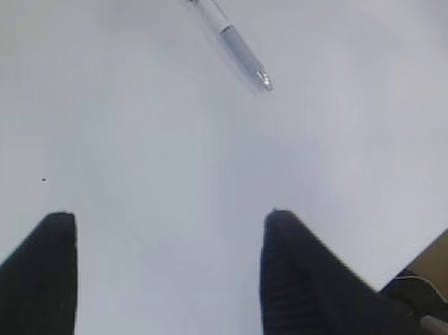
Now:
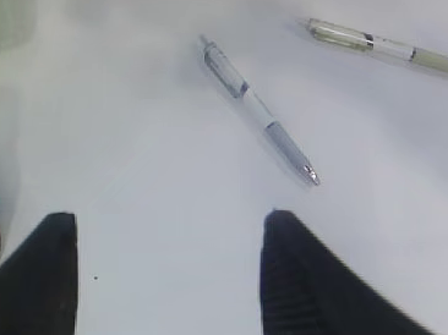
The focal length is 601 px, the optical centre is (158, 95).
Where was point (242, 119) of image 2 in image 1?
[197, 22]
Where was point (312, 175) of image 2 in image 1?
[266, 81]
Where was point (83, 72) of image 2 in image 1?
out of view
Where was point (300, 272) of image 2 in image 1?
on the gripper
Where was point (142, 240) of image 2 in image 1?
[91, 142]
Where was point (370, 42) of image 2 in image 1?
out of view
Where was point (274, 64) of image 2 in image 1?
out of view
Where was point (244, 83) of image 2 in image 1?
out of view
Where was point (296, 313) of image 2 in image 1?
on the gripper
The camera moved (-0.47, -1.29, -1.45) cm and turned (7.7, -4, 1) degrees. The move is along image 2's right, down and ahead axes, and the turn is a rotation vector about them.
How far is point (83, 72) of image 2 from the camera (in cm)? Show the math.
Same point in image 1: out of view, so can't triangulate
Estimated depth ≈ 48.5 cm
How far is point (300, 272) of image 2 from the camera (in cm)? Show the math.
Same point in image 1: it moves with the camera, so can't triangulate
Estimated depth ≈ 9.3 cm
